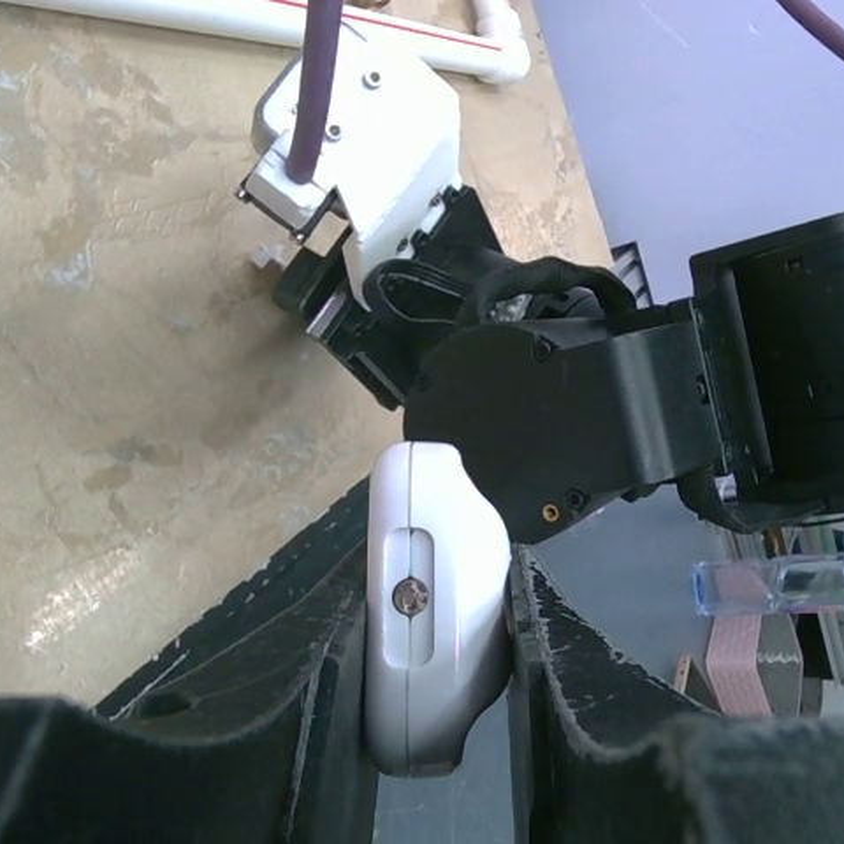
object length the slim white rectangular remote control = 49 mm
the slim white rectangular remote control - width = 21 mm
